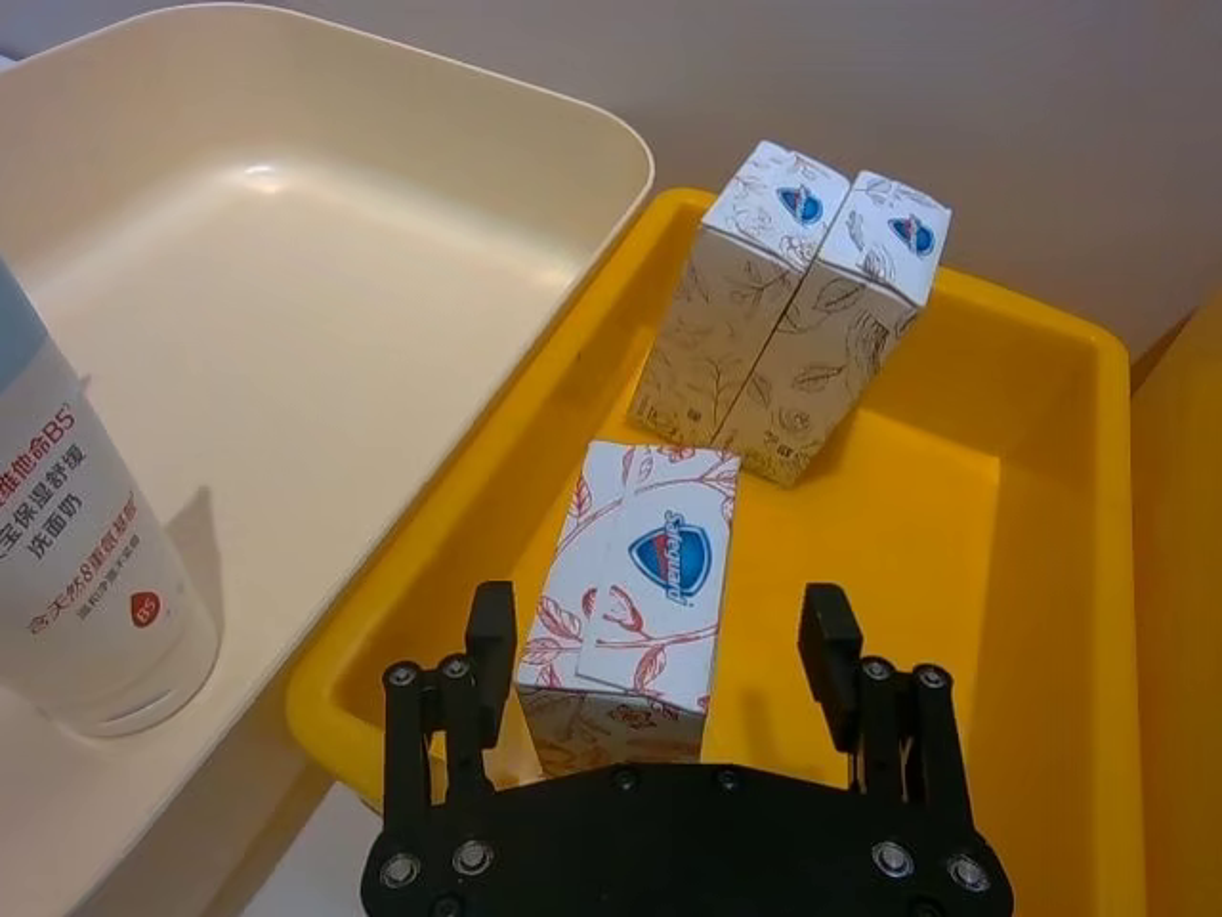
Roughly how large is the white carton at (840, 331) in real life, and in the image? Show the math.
Real span ≈ 11.2 cm
Edges: (763, 474), (918, 191)
Span in pixels = sqrt((918 - 763)^2 + (474 - 191)^2) = 323 px
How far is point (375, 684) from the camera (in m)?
0.171
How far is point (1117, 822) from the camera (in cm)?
16.0
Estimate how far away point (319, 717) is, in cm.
15.5
